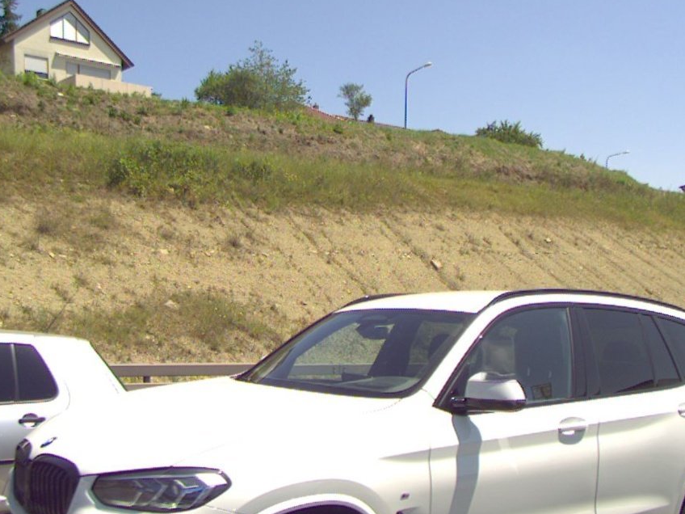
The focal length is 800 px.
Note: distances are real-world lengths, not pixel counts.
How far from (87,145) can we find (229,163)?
457 centimetres

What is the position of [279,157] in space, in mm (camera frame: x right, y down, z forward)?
(-2045, -2953, 25060)

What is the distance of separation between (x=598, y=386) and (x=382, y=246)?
19089 millimetres

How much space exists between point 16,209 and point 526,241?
1732 centimetres

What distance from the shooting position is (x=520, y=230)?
2875cm

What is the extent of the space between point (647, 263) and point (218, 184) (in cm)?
1705

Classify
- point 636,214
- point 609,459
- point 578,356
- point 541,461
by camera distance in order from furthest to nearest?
point 636,214, point 578,356, point 609,459, point 541,461

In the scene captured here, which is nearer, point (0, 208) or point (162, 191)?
point (0, 208)

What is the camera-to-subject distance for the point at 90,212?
17.9 meters

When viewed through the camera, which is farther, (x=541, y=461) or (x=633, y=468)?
(x=633, y=468)

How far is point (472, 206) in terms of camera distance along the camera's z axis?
2908cm

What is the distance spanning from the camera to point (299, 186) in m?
24.2

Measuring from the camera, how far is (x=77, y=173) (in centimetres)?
1933

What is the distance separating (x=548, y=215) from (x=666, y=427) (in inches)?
1108

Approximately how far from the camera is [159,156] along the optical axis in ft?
70.7

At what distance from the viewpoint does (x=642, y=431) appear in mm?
4289

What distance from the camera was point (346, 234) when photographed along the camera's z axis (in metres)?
22.7

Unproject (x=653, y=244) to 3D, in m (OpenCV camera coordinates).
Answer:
(12.18, -0.38, 33.58)

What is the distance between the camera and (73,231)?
16893 millimetres

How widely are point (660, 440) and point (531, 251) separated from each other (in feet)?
76.5

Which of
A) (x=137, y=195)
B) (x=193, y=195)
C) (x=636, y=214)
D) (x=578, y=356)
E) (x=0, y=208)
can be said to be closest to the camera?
(x=578, y=356)

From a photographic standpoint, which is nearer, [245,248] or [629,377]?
[629,377]

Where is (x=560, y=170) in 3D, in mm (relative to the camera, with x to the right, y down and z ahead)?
(12537, -4718, 49209)
